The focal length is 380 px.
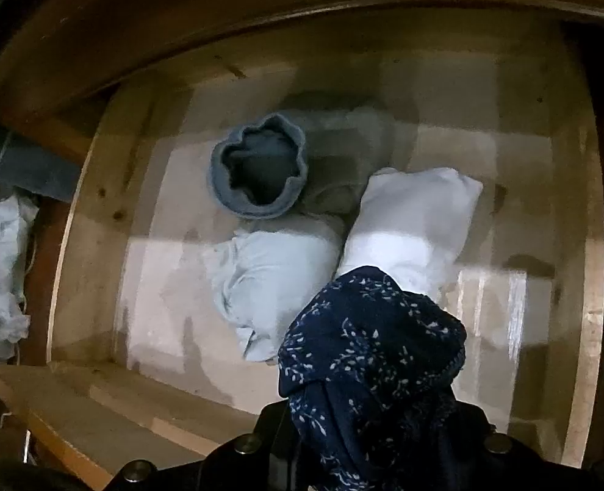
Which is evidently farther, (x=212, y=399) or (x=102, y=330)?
(x=102, y=330)

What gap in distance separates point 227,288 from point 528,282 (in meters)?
0.180

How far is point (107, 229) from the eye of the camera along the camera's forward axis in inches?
12.01

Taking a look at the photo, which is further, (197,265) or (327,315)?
(197,265)

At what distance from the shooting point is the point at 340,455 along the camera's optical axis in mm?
76

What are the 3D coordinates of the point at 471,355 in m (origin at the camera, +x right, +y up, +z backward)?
(0.094, -0.061, -0.188)

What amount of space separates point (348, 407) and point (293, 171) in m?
0.137

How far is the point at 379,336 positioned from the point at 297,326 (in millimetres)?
23

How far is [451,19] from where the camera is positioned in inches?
8.12

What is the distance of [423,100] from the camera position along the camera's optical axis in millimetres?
242

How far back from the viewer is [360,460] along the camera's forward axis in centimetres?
7.4

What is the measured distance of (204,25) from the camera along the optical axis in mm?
131

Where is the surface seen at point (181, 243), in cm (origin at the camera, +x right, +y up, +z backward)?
(-9.9, 0.3, -29.7)

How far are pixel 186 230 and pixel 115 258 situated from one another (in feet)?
0.270

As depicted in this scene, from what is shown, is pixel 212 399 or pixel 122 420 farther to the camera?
pixel 212 399

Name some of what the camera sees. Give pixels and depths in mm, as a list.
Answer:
- dark underwear (374, 400): 80 mm
- grey roll (264, 174): 192 mm
- pale blue roll (264, 284): 211 mm
- white roll (410, 223): 178 mm

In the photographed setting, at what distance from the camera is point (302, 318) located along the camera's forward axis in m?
0.102

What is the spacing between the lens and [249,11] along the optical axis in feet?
0.397
